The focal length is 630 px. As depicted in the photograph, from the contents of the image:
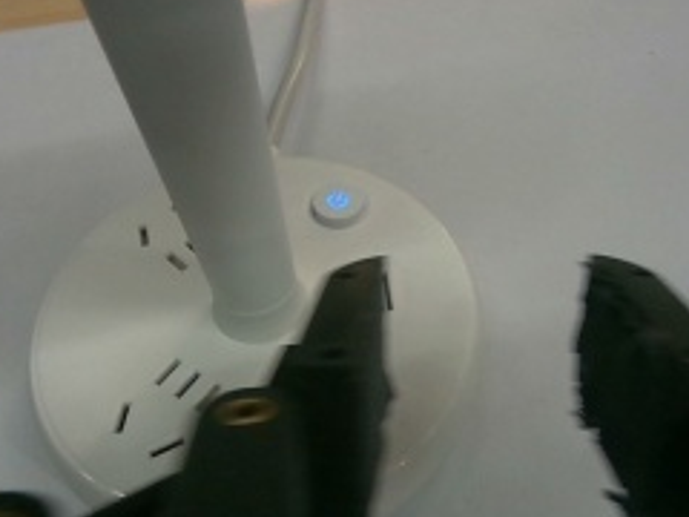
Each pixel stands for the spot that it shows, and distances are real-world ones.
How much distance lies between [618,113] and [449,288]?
0.455 ft

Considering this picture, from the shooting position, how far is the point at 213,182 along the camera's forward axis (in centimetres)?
12.2

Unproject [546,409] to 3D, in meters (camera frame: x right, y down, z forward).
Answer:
(0.060, 0.045, 0.177)

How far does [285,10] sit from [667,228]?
0.20 metres

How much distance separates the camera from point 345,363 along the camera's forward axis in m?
0.08

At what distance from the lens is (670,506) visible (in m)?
0.07

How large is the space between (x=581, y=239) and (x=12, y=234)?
198mm

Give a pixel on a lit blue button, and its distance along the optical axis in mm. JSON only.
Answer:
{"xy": [337, 205], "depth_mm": 188}

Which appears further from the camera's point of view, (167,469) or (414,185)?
(414,185)

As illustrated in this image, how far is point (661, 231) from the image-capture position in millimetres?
214

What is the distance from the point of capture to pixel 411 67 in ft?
0.91

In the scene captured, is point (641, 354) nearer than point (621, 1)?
Yes

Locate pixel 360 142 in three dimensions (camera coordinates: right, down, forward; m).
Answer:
(0.007, -0.046, 0.250)

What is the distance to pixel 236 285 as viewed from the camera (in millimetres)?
149

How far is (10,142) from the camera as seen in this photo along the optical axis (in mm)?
259

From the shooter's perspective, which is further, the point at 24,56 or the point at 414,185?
the point at 24,56

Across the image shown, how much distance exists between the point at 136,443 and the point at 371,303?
0.08 meters

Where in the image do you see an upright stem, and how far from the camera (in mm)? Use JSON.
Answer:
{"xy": [196, 116], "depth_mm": 110}

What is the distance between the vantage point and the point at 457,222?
222 mm

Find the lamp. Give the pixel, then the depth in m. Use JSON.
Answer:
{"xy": [251, 331], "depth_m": 0.161}
